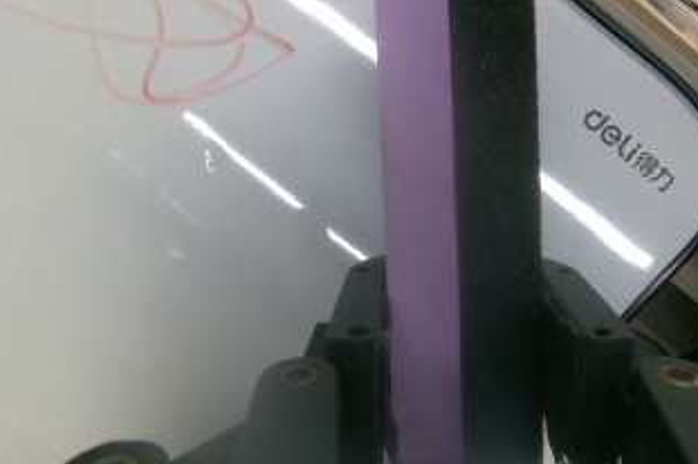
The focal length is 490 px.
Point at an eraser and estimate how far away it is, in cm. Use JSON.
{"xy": [456, 223], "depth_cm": 8.2}
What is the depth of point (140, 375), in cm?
14.3
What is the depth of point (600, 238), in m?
0.134
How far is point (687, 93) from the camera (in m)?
0.131
